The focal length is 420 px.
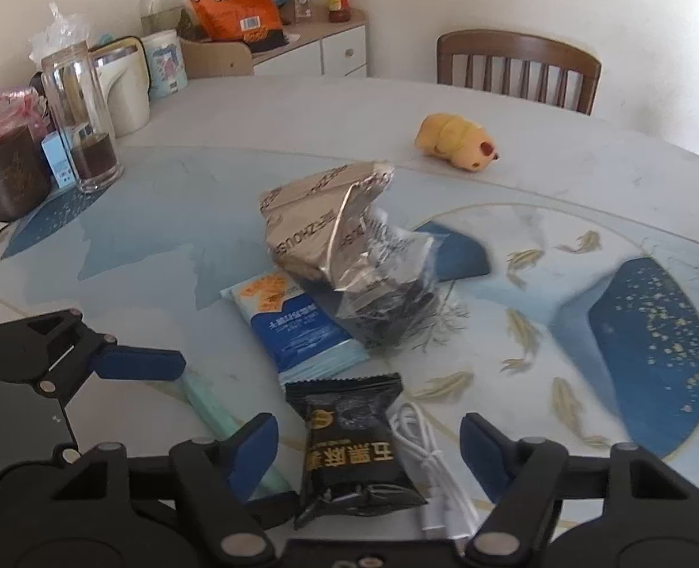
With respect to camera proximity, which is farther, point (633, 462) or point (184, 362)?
point (184, 362)

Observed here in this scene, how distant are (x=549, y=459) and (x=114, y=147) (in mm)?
533

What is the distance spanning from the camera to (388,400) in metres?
0.19

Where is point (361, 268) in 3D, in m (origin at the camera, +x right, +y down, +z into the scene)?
(0.007, -0.009, 0.258)

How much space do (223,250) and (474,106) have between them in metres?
0.41

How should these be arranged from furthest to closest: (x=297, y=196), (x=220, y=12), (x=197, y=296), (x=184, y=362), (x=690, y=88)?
(x=690, y=88) → (x=220, y=12) → (x=197, y=296) → (x=297, y=196) → (x=184, y=362)

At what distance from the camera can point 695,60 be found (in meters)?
0.77

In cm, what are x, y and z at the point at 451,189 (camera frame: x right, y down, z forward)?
(9.0, -8.5, 37.0)

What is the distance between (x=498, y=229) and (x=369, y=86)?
1.341 feet

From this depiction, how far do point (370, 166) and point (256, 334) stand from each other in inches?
4.73

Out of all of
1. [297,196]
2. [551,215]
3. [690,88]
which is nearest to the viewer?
[297,196]

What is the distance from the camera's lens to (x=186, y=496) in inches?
2.61

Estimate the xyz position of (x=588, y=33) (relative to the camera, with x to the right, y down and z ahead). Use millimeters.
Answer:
(640, -712, 902)

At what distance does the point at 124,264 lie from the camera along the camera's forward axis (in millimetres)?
322

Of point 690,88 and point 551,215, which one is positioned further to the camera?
point 690,88

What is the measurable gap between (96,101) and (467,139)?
0.41 meters

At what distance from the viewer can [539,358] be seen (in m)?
0.23

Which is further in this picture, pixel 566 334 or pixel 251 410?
pixel 566 334

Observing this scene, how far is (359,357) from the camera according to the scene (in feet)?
0.77

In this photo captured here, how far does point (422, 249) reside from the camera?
29.2cm

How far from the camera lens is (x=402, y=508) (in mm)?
162

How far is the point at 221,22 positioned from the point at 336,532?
89.9cm

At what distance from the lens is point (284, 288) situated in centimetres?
26.3
